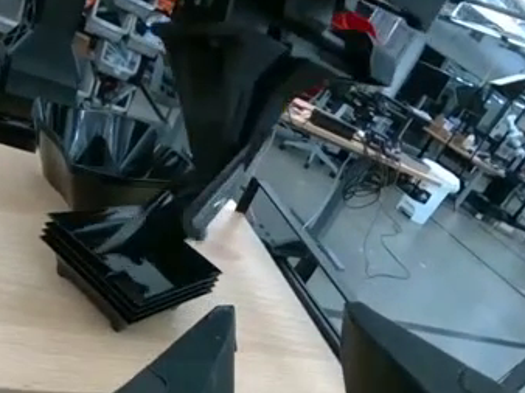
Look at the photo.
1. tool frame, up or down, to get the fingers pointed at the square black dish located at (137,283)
down
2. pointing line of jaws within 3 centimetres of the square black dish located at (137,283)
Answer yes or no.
no
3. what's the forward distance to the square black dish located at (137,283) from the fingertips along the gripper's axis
about 4.1 inches
